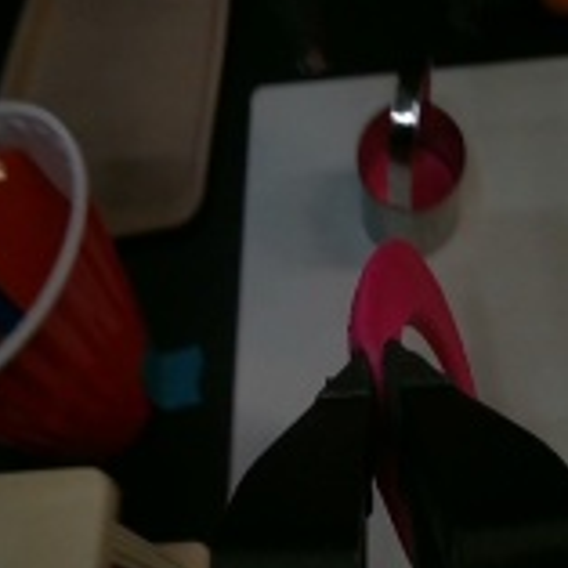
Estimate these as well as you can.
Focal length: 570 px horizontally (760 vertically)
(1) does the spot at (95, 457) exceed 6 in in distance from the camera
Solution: Yes
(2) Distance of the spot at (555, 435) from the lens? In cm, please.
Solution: 25.5
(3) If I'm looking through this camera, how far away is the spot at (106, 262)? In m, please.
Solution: 0.264
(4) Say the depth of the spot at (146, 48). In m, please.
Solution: 0.413
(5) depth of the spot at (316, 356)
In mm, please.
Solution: 295
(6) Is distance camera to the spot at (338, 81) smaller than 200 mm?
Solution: No
